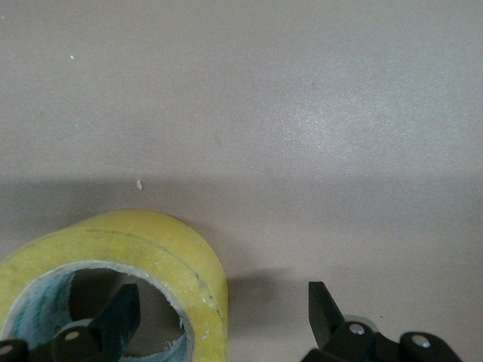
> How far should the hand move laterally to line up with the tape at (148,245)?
For the tape at (148,245): 2.9 cm to the left.
